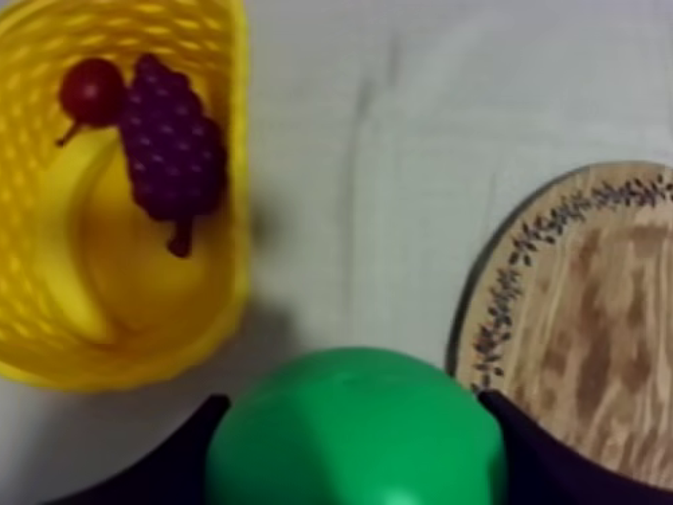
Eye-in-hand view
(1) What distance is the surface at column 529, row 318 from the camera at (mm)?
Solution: 346 millimeters
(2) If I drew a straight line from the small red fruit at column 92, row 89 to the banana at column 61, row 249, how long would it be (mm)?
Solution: 112 millimeters
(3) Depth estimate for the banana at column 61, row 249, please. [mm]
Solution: 318 millimeters
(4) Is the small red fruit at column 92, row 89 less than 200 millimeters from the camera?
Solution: no
